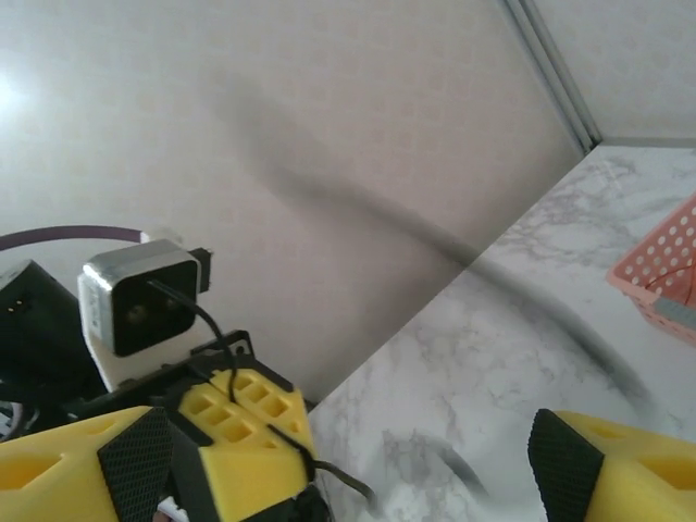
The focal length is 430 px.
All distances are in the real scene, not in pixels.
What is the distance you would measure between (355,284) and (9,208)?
0.526 m

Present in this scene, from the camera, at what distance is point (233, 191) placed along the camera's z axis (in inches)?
26.20

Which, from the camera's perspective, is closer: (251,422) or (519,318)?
(251,422)

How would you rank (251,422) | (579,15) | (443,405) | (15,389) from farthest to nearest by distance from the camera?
1. (579,15)
2. (443,405)
3. (15,389)
4. (251,422)

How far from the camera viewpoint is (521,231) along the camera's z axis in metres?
0.721

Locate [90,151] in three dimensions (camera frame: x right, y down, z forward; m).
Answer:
(-0.359, -0.158, 0.595)

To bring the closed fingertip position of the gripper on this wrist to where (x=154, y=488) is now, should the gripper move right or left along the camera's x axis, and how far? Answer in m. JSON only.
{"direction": "left", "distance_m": 0.041}

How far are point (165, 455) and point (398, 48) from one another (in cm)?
70.8

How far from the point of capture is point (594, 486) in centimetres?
7.1

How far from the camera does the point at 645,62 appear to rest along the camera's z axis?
0.601 m

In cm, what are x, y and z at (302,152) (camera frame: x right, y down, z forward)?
(-7.2, -17.7, 67.8)

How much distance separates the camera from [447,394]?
1.878 ft

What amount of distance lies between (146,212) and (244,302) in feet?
0.682

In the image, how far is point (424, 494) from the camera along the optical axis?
0.487m

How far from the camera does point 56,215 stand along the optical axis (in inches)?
23.82

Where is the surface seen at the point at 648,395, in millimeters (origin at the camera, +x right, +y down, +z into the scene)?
(286, 125, 405)

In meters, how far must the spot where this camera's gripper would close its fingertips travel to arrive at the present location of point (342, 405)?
0.641

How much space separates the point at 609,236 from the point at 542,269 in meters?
0.096

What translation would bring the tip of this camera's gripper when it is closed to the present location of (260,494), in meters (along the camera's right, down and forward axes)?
(-0.034, 0.051, 0.068)

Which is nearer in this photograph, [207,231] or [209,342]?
[209,342]

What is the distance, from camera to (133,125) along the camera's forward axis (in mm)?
601

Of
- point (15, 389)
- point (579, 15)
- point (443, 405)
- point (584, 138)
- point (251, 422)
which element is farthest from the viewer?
point (584, 138)

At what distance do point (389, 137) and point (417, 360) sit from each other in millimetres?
365

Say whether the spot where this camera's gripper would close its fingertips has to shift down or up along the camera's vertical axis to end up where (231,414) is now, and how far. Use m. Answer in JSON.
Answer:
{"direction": "down", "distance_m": 0.028}

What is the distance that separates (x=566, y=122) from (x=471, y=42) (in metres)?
0.239

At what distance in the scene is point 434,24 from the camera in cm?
68.1

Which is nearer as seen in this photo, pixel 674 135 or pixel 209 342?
pixel 209 342
